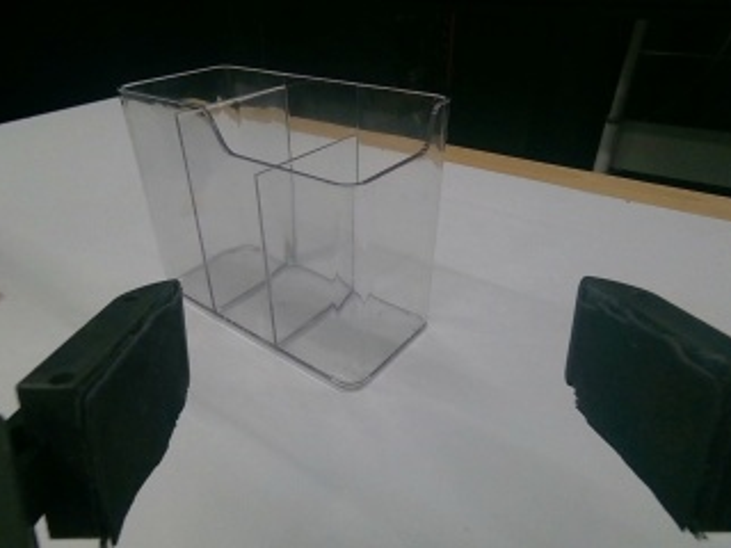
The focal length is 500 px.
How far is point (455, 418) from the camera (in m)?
0.181
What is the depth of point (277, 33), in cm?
141.8
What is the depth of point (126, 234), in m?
0.310
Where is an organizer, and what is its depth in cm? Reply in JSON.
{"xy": [293, 218], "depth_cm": 16.7}
